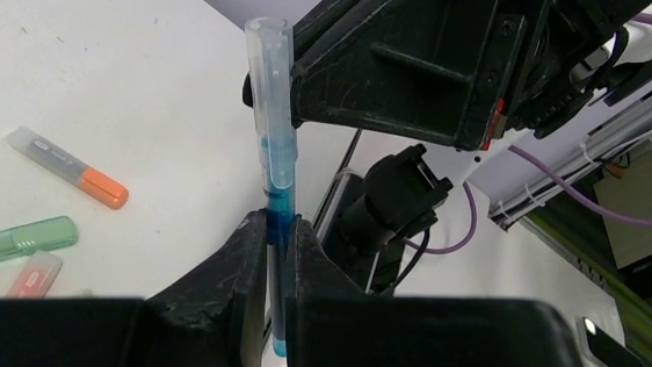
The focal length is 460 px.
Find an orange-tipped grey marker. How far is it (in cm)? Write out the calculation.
Location: (45, 153)
Edges: (11, 133), (125, 201)
Span in the image = sqrt((125 - 11)^2 + (201 - 133)^2) = 133 px
Physical span ≈ 12.3 cm
Depth = focal length * physical span / span in the image = 460 * 12.3 / 133 = 42.5 cm
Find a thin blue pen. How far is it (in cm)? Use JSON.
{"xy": [267, 33], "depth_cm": 11.0}
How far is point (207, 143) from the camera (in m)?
0.552
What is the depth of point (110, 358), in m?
0.031
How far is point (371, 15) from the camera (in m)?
0.129
